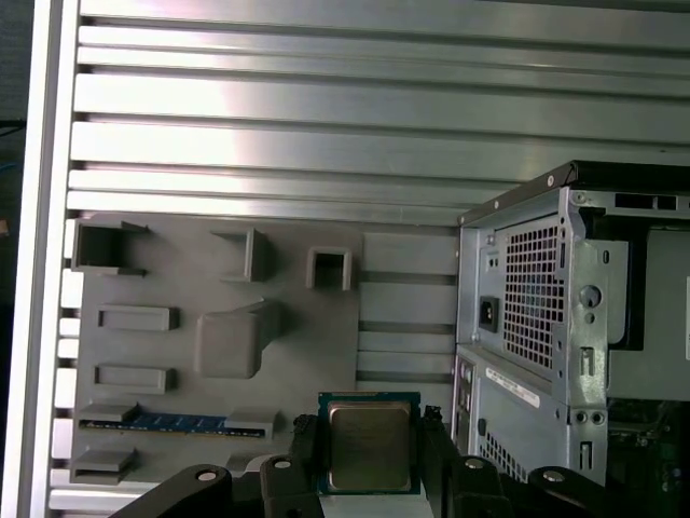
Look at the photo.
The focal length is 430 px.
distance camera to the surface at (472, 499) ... 0.095 meters.
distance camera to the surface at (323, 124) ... 0.349 meters.
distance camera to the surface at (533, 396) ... 0.203 meters.
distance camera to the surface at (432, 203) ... 0.349 meters.
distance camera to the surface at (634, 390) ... 0.188 meters.
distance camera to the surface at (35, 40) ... 0.349 meters.
